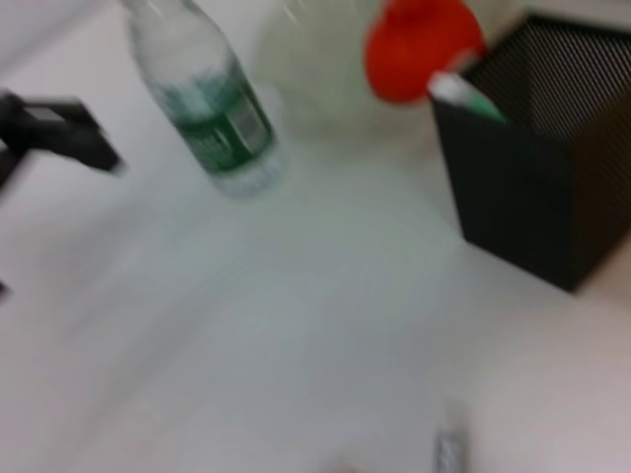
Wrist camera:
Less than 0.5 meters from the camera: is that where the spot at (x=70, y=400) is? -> Yes.
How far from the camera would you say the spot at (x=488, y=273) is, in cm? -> 33
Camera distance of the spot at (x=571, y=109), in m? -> 0.31
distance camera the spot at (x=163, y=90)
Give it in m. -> 0.37
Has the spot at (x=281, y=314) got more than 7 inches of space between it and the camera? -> Yes.
